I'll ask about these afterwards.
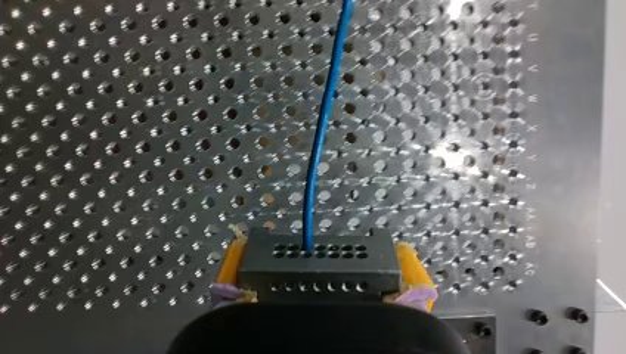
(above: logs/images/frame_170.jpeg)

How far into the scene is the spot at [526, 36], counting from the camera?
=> Estimated at 29.3 cm.
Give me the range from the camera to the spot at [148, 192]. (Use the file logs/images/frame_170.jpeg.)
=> It's about 30.5 cm away.
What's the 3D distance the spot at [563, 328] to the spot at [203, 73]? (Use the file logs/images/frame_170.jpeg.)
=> Close to 31.0 cm.
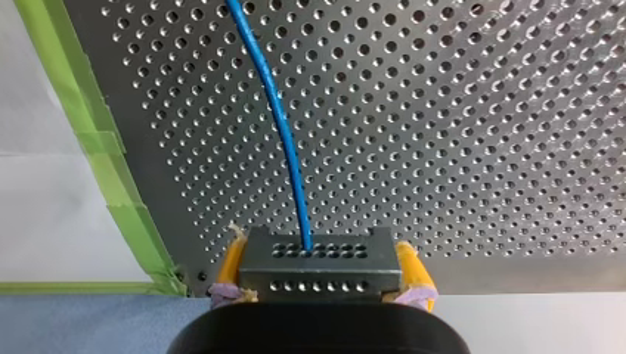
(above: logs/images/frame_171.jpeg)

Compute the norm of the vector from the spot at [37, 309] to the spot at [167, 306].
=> It's about 18.8 cm.
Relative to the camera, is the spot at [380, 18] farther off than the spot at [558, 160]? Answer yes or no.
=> no
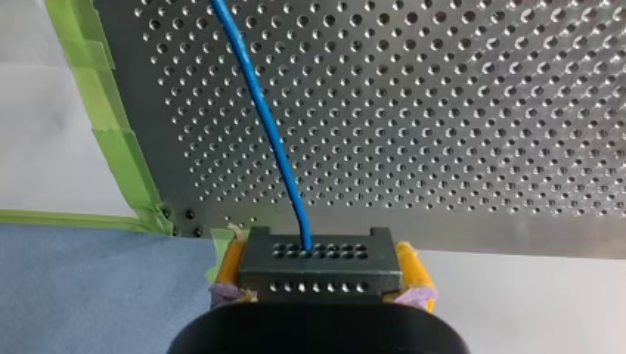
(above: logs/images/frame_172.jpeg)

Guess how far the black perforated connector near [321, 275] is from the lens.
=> Maybe 11.1 cm.
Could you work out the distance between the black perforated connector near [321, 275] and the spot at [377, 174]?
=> roughly 32.4 cm
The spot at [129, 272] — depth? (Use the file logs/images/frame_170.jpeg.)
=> I'd estimate 31.2 cm.
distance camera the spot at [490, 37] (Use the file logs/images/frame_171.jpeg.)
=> 32.3 cm from the camera.
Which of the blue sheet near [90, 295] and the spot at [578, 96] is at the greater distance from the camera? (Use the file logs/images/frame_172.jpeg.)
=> It's the blue sheet near [90, 295].
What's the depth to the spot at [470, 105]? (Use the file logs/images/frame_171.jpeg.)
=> It's roughly 35.9 cm from the lens.
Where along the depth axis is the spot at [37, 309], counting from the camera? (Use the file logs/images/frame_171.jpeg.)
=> Roughly 64.0 cm.
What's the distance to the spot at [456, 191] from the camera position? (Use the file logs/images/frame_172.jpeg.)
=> It's roughly 42.9 cm from the lens.
